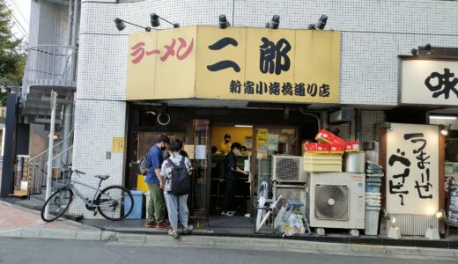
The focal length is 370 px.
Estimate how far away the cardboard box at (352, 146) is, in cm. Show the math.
Endpoints: (344, 146), (359, 146)
Physical size ≈ 32.8 cm
Size in the image = 359 - 344 = 15 px
Distance = focal length * physical size / size in the image = 370 * 32.8 / 15 = 809.1 cm
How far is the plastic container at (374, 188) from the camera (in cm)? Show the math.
Endpoints: (365, 188), (380, 189)
Physical size ≈ 32.1 cm
Size in the image = sqrt((380 - 365)^2 + (189 - 188)^2) = 15 px
Distance = focal length * physical size / size in the image = 370 * 32.1 / 15 = 791.8 cm
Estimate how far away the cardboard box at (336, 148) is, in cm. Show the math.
Endpoints: (330, 148), (344, 148)
Physical size ≈ 30.9 cm
Size in the image = 344 - 330 = 14 px
Distance = focal length * physical size / size in the image = 370 * 30.9 / 14 = 816.6 cm
